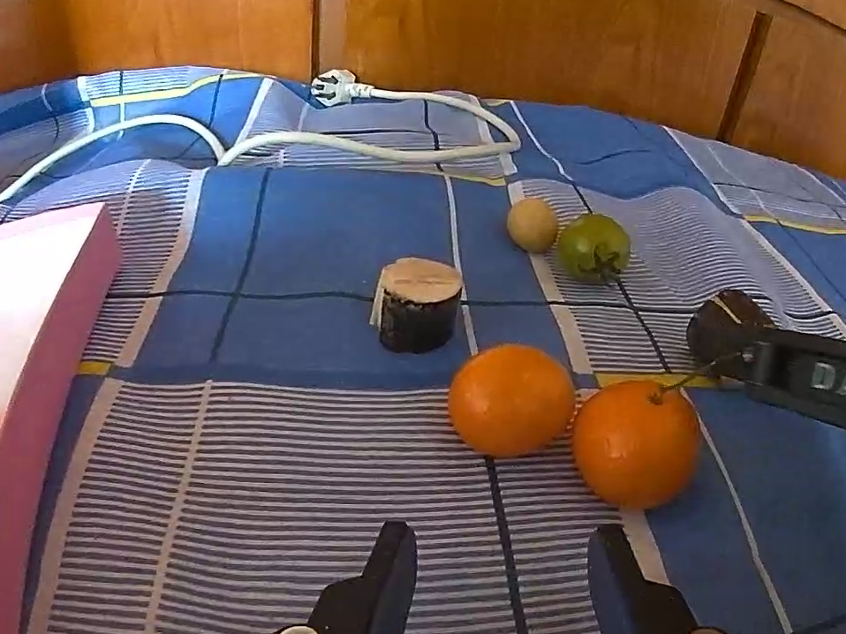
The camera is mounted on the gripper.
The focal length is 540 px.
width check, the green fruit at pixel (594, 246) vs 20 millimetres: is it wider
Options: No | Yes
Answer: Yes
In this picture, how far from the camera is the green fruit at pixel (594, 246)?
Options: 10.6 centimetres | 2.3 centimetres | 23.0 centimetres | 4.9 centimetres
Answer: 23.0 centimetres
